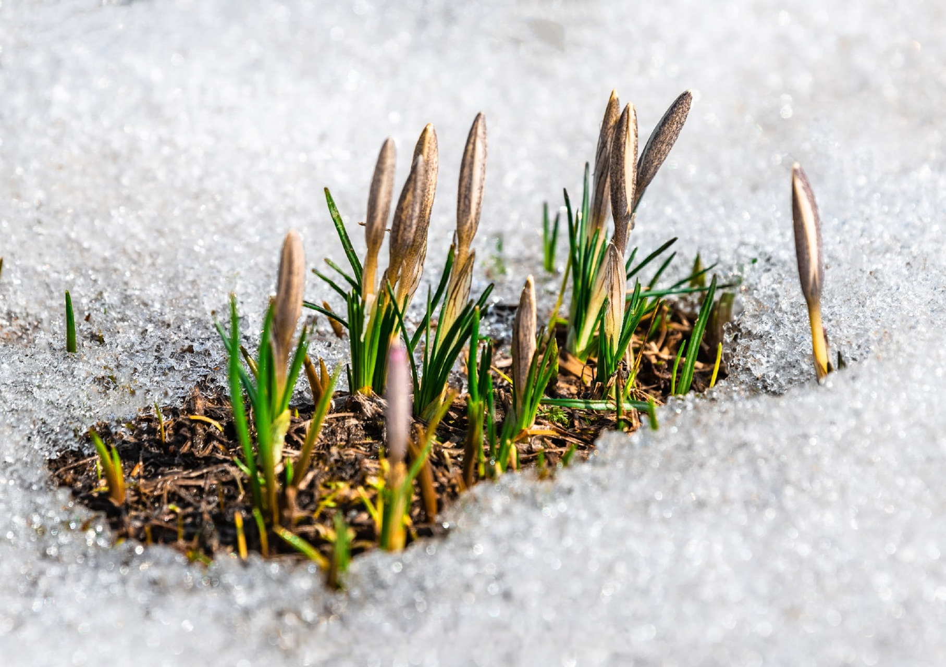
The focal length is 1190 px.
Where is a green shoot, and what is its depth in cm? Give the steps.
Position in the image: (273, 393)
Edge pixels: (262, 532), (287, 234)
Size in pixels = sqrt((287 - 262)^2 + (532 - 234)^2) = 299 px
Physical size: about 6.7 cm
Distance from the camera = focal length * physical size / size in pixels = 1190 * 6.7 / 299 = 26.7 cm
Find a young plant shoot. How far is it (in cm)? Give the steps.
Position in the image: (456, 287)
Edge pixels: (425, 420), (481, 113)
Size in pixels = sqrt((481 - 425)^2 + (420 - 113)^2) = 312 px
Physical size: about 7.7 cm
Distance from the camera = focal length * physical size / size in pixels = 1190 * 7.7 / 312 = 29.4 cm
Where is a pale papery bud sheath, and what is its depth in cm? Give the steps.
Position in the image: (397, 403)
Edge pixels: (397, 462), (398, 342)
Size in pixels = sqrt((398 - 397)^2 + (462 - 342)^2) = 120 px
Physical size: about 2.5 cm
Distance from the camera = focal length * physical size / size in pixels = 1190 * 2.5 / 120 = 24.8 cm
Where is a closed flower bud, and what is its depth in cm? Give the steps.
Position in the image: (471, 187)
Edge pixels: (462, 267), (479, 113)
Size in pixels = sqrt((479 - 462)^2 + (267 - 113)^2) = 155 px
Physical size: about 3.7 cm
Distance from the camera = focal length * physical size / size in pixels = 1190 * 3.7 / 155 = 28.4 cm
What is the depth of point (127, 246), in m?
0.372
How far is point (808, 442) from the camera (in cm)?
27.2
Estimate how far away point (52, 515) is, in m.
0.275
